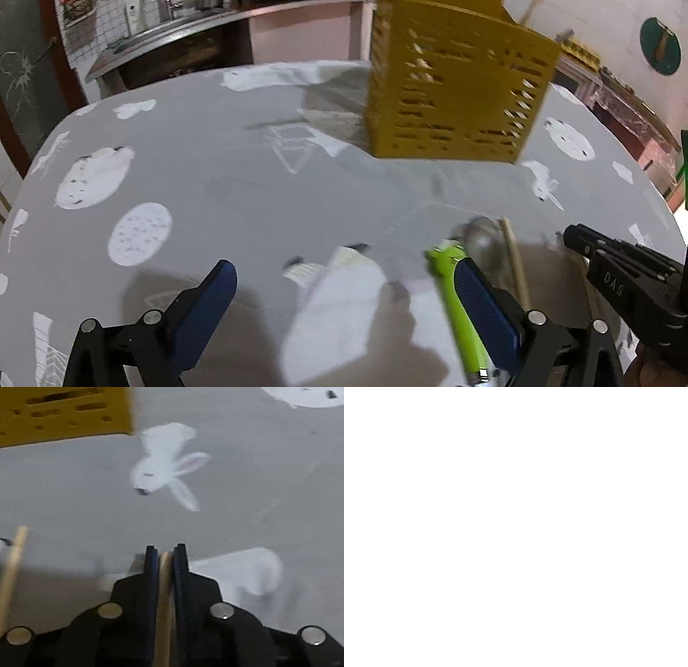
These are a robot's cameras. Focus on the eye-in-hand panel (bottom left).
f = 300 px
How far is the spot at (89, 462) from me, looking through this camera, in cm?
16.6 cm.
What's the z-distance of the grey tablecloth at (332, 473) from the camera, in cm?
15.6 cm.
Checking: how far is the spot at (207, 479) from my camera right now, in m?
0.157 m.
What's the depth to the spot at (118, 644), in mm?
73 mm.
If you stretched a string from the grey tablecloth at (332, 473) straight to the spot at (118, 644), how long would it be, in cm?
14.9 cm.
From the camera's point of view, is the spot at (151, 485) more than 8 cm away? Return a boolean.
True
